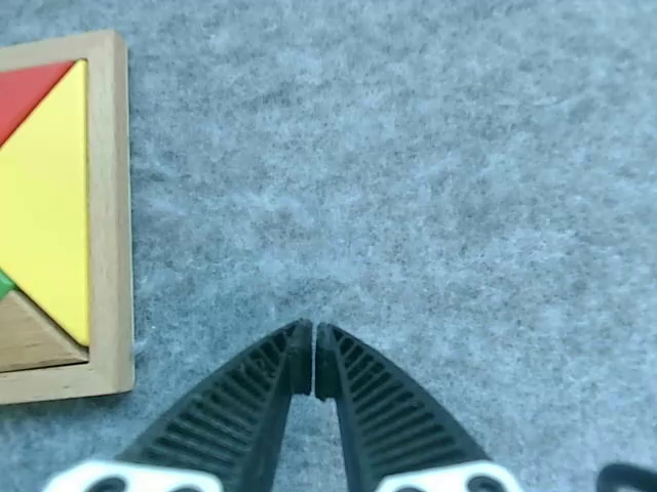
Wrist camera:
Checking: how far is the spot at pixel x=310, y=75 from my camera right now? The range from the camera to the spot at pixel x=310, y=75 is 6.1 in.
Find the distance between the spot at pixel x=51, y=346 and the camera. The camera sees the spot at pixel x=51, y=346 at a depth of 5.4 in.
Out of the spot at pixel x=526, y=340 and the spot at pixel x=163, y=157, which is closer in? In the comparison between the spot at pixel x=526, y=340 and the spot at pixel x=163, y=157, the closer to the camera is the spot at pixel x=526, y=340.
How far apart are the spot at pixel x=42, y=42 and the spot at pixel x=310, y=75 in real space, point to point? The real-world distance between the spot at pixel x=42, y=42 and the spot at pixel x=310, y=75 is approximately 3.6 in.
